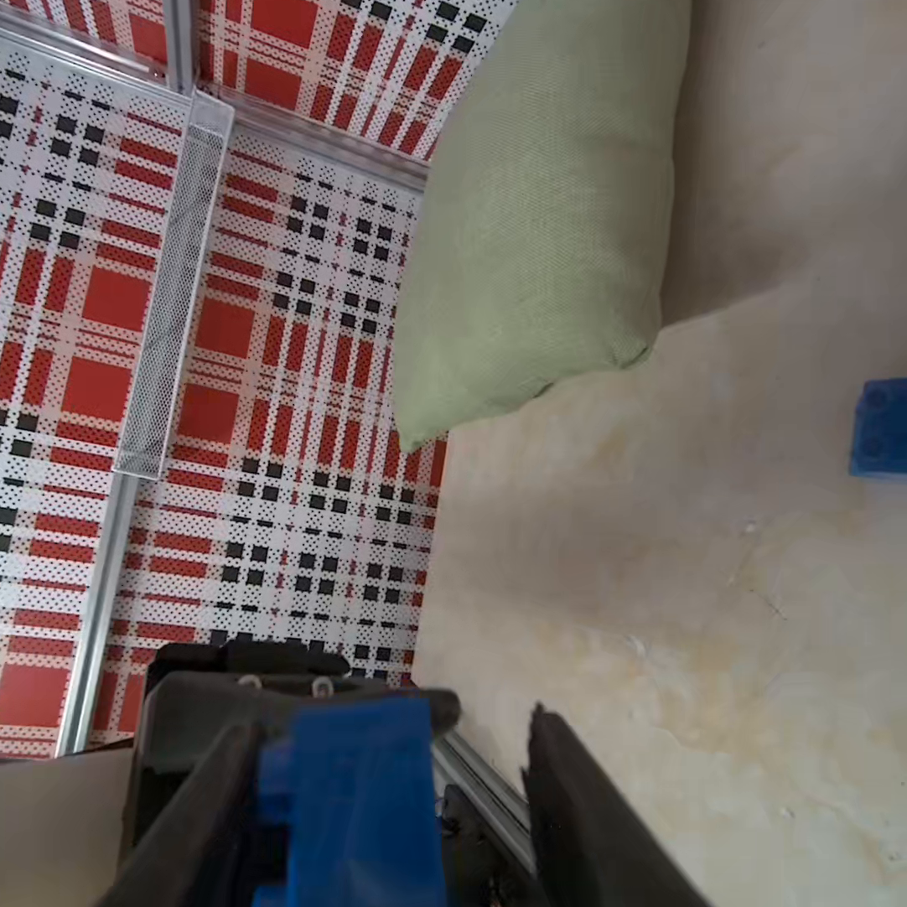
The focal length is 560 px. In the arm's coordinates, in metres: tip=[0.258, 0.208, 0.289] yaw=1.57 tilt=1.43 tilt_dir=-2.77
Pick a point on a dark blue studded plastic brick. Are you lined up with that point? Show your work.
Dark blue studded plastic brick: pixel (351, 818)
Where the gripper would land if lowered vertically: right of the picture
Gap right in the picture ≈ 0.016 m, after correcting for the viewing angle (in raw pixels, the point is left of the landing spot)
Gap up in the picture ≈ -0.010 m
Picture right, in the arm's axes = (cos(yaw), sin(yaw)) = (cos(1.57), sin(1.57)) = (0.001, 1.000)
Picture up, in the arm's axes = (-sin(yaw), cos(yaw)) = (-1.000, 0.001)
Move = gap right · picture right + gap up · picture up = 0.016 · (0.001, 1.000) + (-0.010) · (-1.000, 0.001) = (0.010, 0.016) m
Target = tip + move = (0.258, 0.208) + (0.010, 0.016) = (0.268, 0.224) m
Distance to move = √(0.010² + 0.016²) = 0.019 m
Lined up (within 0.02 m)? 0.019 < 0.02, so yes
